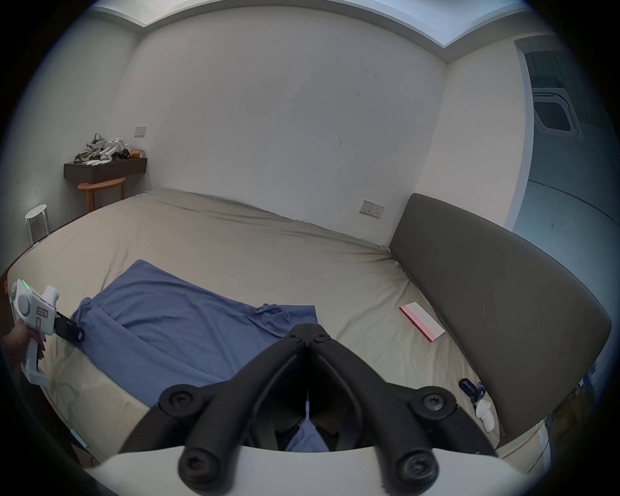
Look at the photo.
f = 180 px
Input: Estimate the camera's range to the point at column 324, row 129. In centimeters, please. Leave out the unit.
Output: 108.8
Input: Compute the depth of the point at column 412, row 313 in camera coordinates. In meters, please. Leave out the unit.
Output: 0.689
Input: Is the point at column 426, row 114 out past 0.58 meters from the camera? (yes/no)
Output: Yes
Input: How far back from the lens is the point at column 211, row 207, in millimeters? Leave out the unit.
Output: 1085
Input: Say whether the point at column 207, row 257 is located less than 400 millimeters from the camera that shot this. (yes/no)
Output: No
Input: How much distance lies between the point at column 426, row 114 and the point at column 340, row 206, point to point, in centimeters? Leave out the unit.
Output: 105.6
